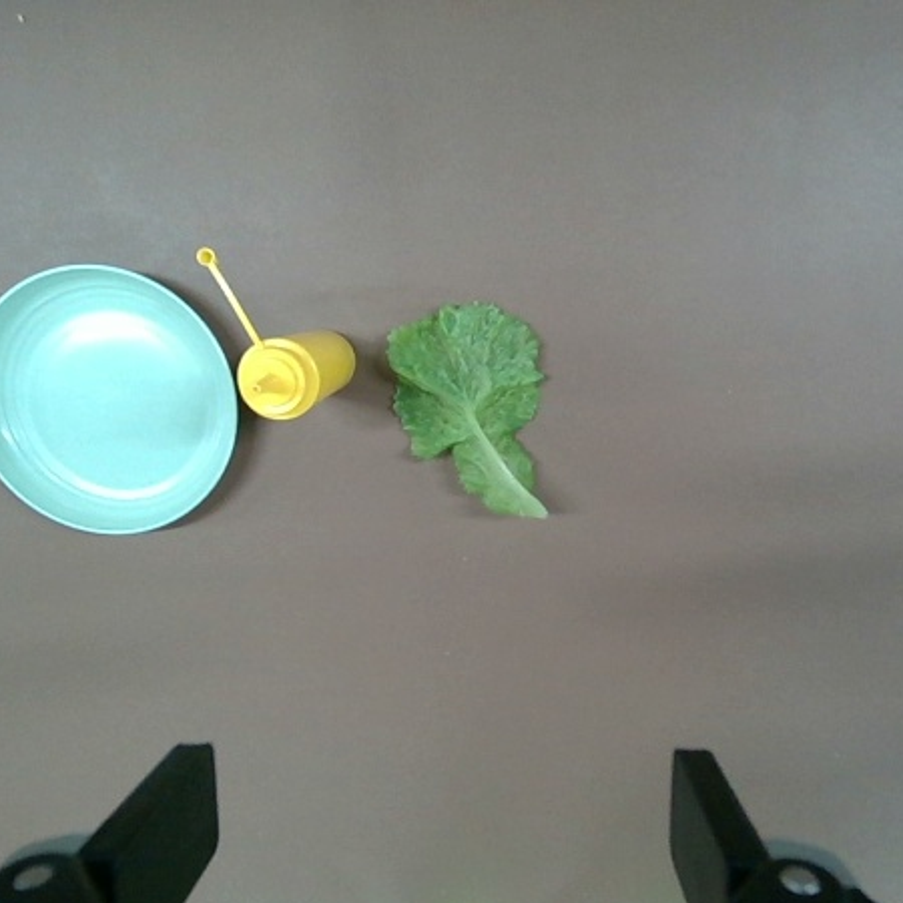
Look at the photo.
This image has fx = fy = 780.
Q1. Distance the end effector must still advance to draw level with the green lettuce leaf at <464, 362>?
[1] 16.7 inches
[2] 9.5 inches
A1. 1

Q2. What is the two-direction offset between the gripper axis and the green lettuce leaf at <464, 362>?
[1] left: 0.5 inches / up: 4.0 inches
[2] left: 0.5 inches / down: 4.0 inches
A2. 1

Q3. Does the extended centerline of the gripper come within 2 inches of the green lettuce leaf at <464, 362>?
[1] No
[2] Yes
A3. 1

